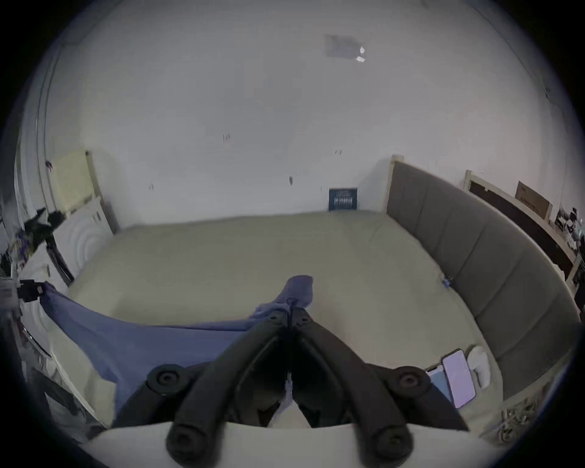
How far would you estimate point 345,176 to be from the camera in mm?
920

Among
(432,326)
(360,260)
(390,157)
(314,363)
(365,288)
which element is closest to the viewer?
(314,363)

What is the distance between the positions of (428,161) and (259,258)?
116.8cm

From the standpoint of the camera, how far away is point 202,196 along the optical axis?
0.986 m

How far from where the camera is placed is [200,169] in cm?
90.2

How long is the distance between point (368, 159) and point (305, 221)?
51.6cm

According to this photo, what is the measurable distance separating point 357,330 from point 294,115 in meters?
0.967

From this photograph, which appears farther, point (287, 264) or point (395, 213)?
point (395, 213)

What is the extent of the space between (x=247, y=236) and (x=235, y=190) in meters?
0.309

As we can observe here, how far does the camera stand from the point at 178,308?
0.467 meters

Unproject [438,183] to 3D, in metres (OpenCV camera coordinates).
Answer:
(0.587, -0.205, 0.512)

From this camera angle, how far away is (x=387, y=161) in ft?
2.813

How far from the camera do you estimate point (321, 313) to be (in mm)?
461

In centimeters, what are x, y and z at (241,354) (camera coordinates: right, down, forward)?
(-2.2, 5.1, 6.0)

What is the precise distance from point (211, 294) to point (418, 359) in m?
0.656

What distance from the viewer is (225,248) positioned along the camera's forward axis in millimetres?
770

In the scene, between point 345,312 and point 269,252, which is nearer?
point 345,312

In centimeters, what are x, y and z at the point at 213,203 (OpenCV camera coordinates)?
(-49.4, -19.5, 100.7)

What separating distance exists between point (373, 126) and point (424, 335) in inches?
38.61

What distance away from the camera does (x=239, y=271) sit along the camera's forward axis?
63.1 cm

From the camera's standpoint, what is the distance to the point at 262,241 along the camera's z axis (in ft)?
2.663

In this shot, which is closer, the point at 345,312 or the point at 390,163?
the point at 345,312

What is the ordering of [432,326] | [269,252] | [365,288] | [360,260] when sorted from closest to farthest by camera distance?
[432,326] → [365,288] → [360,260] → [269,252]
